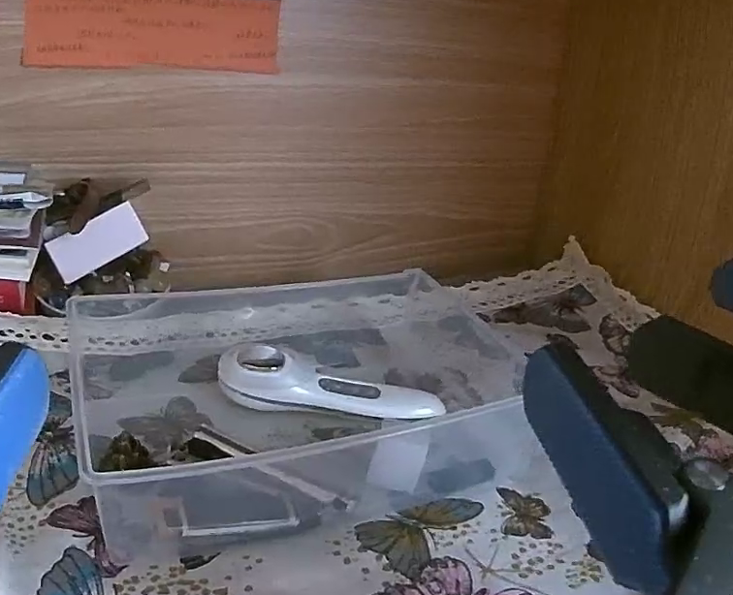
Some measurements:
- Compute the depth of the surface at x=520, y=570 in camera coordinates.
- 11.7 inches from the camera.
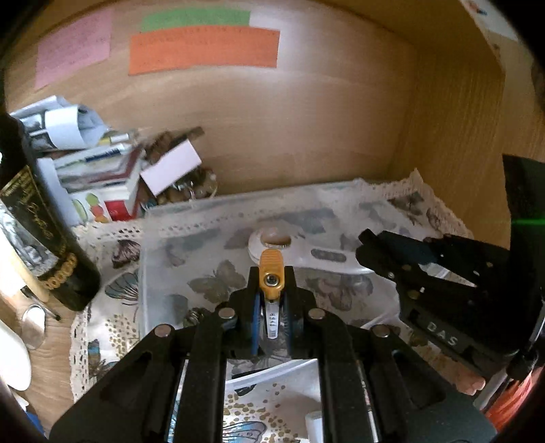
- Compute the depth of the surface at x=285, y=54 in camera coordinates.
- 9.1 inches from the camera.
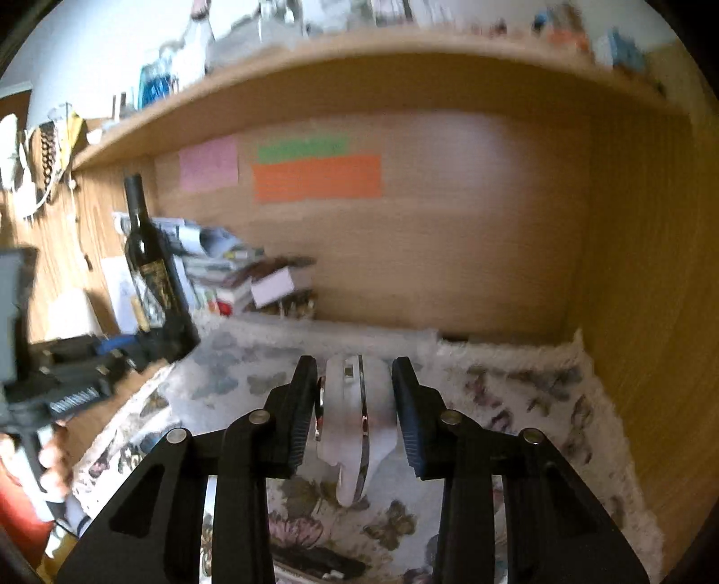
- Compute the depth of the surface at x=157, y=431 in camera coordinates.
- 9.1 inches from the camera.
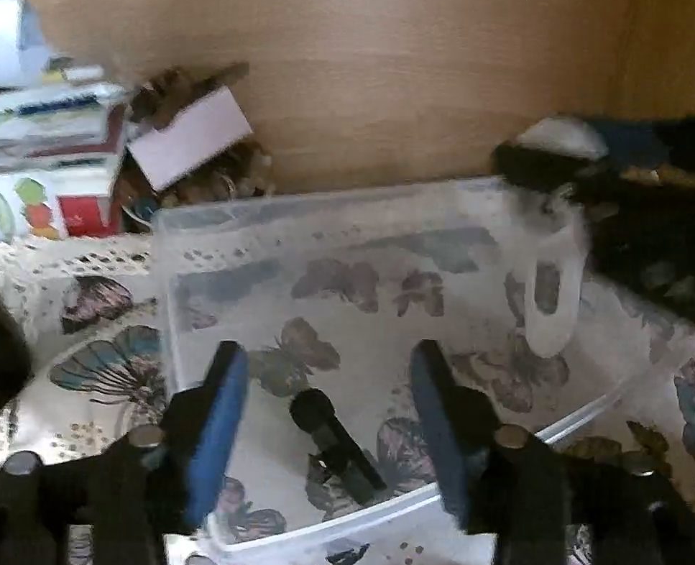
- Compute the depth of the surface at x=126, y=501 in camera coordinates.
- 2.3 inches from the camera.
